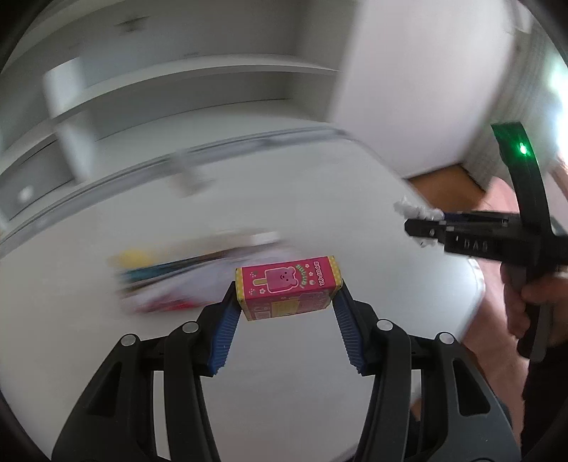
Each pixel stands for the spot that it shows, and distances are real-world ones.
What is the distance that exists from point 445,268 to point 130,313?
1.224 ft

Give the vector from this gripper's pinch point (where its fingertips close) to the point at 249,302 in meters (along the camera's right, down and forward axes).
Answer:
(-0.016, -0.002, -0.036)

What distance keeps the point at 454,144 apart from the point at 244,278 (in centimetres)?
230.7

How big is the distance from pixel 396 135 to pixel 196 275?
1.119 metres

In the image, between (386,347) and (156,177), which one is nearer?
(386,347)

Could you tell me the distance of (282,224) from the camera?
24.1 cm

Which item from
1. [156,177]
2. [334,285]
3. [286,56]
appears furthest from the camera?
[286,56]

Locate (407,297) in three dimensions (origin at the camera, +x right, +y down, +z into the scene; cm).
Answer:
(13.6, 7.4, 20.9)

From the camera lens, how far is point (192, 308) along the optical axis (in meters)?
0.171

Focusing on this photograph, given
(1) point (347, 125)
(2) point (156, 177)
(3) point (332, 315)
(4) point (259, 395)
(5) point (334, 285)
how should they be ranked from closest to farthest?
1. (5) point (334, 285)
2. (4) point (259, 395)
3. (3) point (332, 315)
4. (2) point (156, 177)
5. (1) point (347, 125)

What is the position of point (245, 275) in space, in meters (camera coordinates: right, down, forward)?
(-0.018, 0.020, 0.098)

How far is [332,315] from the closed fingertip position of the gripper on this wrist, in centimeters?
8.4

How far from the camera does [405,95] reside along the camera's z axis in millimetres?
723

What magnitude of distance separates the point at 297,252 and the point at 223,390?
149 millimetres

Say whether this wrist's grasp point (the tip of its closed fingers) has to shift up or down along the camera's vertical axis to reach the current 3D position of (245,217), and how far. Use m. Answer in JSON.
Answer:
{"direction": "up", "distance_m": 0.050}

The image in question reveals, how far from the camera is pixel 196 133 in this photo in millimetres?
332

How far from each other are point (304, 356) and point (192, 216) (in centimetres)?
18.3

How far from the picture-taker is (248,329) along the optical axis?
0.170 m

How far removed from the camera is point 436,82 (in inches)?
28.83

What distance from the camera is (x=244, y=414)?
12.4 cm

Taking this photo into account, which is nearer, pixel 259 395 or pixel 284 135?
pixel 259 395

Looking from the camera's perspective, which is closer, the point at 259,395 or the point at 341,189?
the point at 259,395

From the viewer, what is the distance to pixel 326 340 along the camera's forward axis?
17.3 centimetres

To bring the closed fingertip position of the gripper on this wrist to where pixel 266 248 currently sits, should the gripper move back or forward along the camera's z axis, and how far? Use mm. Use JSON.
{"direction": "forward", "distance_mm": 57}

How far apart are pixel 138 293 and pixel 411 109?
1.188 metres

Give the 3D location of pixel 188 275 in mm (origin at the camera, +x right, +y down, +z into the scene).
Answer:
(-74, 34, 152)

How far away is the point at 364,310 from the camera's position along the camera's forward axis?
83 millimetres
